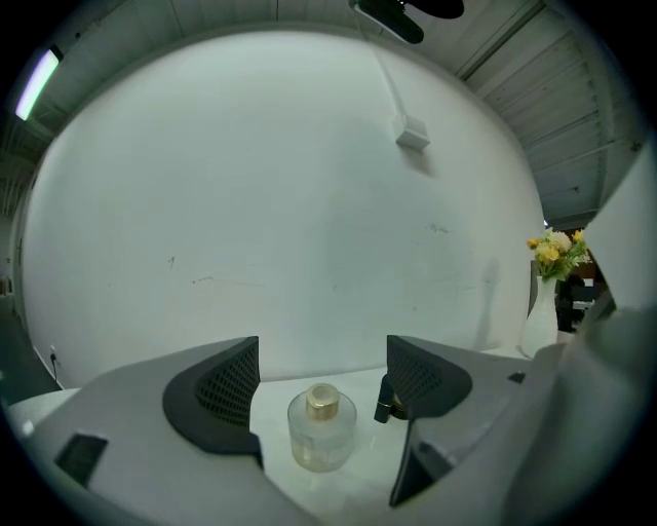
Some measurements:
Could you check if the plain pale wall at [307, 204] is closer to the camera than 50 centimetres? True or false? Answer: true
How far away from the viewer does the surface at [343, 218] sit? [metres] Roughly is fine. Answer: 0.29 metres
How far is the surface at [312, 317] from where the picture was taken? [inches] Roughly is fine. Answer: 11 inches
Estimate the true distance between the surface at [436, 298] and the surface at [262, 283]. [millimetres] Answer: 383 millimetres
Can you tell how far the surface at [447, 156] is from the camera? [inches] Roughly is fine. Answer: 14 inches
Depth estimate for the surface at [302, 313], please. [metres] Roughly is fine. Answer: 0.26 metres
